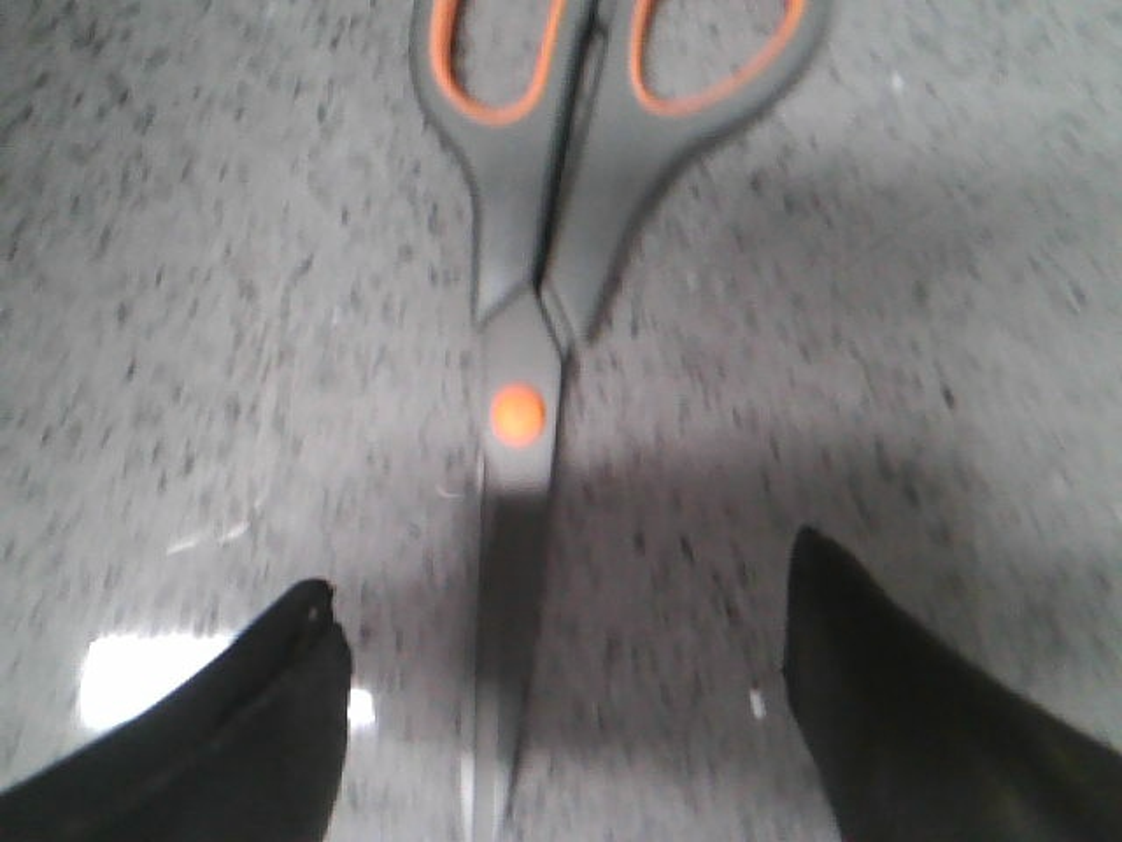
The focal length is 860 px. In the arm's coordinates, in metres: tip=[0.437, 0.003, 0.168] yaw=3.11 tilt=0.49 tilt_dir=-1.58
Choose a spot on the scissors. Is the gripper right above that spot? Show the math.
Scissors: at (563, 192)
Where the gripper would land: (578, 601)
Gap right in the image ≈ -0.001 m
Gap up in the image ≈ 0.078 m
Image right, in the arm's axes = (cos(yaw), sin(yaw)) = (cos(3.11), sin(3.11)) = (-1.000, 0.032)
Image up, in the arm's axes = (-sin(yaw), cos(yaw)) = (-0.032, -1.000)
Move = gap right * image right + gap up * image up = -0.001 * (-1.000, 0.032) + 0.078 * (-0.032, -1.000) = (-0.001, -0.078) m
Target = tip + move = (0.437, 0.003) + (-0.001, -0.078) = (0.436, -0.075) m
Distance to move = sqrt((-0.001)^2 + (-0.078)^2) = 0.078 m
Lined up (within 0.02 m)? 0.078 >= 0.02, so no
